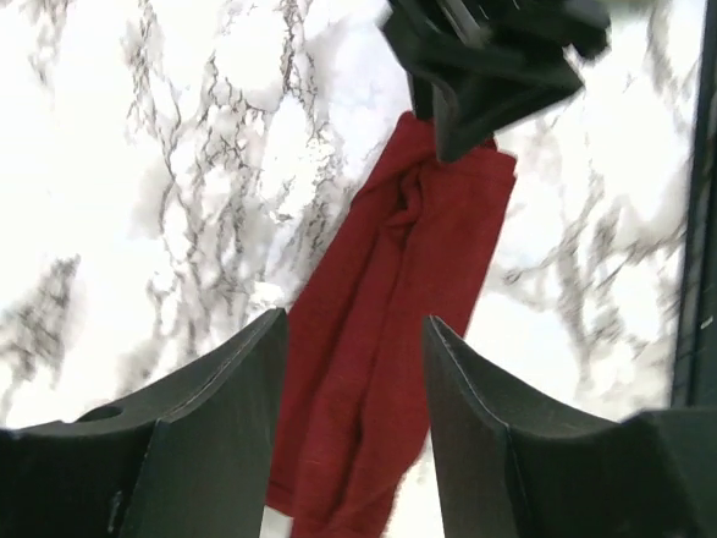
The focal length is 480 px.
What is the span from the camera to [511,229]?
319mm

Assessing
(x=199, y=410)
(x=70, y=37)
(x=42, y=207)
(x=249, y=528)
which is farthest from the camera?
(x=70, y=37)

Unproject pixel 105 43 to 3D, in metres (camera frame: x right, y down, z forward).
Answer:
(-0.161, -0.144, 0.306)

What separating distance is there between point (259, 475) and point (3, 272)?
0.759 ft

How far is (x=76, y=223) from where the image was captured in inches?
10.89

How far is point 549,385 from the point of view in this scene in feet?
0.98

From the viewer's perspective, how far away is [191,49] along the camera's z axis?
31.4cm

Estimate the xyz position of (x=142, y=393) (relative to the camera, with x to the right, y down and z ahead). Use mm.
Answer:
(-39, 22, 87)

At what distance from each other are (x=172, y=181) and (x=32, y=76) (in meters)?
0.11

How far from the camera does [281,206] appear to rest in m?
0.30

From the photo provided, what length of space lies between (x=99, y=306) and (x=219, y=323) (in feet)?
0.21

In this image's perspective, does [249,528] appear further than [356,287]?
No

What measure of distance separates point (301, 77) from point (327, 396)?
0.692 ft

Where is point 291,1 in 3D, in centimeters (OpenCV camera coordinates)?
(-4.7, -18.8, 33.5)

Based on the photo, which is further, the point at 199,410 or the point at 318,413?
the point at 318,413

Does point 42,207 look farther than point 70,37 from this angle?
No

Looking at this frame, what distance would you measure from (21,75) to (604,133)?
39.3 centimetres

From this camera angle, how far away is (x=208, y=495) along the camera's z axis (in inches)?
3.19

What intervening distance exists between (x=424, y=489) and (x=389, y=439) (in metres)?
0.06

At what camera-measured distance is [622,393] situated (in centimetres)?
30.4

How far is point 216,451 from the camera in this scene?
86 millimetres

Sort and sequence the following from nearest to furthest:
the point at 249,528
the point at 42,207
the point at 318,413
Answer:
the point at 249,528, the point at 318,413, the point at 42,207

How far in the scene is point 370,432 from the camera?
23.5 cm
